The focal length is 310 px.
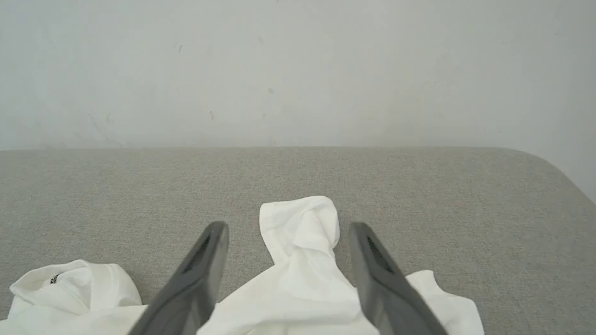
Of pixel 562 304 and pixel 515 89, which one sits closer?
pixel 562 304

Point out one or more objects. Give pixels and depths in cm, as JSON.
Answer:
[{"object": "garment", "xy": [298, 306], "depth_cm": 22.5}]

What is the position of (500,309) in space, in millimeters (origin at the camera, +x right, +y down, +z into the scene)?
(170, 119, 256)

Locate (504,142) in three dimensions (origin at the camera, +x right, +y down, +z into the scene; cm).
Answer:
(40.1, -4.7, 61.8)

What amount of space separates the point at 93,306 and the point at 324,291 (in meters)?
0.182

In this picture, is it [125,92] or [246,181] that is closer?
[246,181]

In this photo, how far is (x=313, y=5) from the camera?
1.651ft

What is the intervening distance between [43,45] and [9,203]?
0.336 m

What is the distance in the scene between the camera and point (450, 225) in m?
0.339

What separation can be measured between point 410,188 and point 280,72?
313mm

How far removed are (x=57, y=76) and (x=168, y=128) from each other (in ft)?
0.752

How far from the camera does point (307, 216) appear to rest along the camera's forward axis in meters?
0.301

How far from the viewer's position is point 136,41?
554 mm

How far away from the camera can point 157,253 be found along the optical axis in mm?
309

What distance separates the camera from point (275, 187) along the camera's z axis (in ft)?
1.306

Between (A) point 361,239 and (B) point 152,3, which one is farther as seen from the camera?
(B) point 152,3

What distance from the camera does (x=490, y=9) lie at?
491 mm

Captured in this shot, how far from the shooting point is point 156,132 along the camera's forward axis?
665 mm
